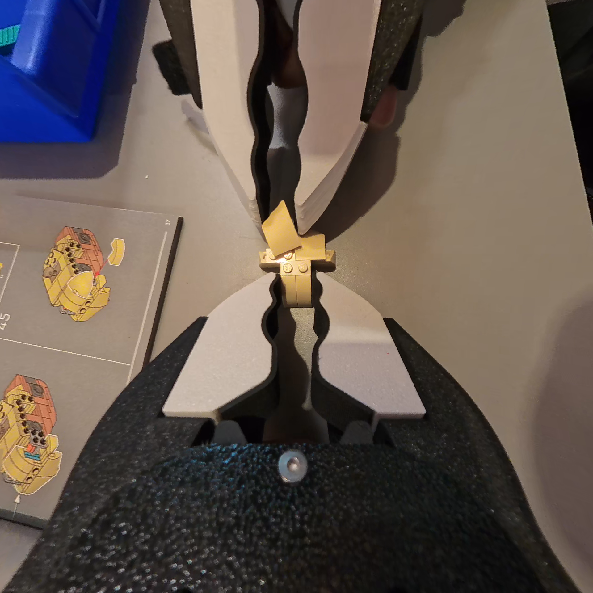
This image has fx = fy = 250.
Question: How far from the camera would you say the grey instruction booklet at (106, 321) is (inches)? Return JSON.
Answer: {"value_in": 5.9}

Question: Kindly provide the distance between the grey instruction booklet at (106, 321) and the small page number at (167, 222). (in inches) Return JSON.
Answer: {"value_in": 2.8}

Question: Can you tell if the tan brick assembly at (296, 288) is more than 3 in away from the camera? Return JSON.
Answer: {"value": true}

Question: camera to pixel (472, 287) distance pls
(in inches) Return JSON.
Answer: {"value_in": 5.4}

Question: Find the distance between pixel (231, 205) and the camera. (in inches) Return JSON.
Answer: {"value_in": 6.2}

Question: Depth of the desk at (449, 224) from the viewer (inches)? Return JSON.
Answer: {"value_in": 5.7}

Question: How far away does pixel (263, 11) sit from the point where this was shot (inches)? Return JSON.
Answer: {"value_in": 3.3}

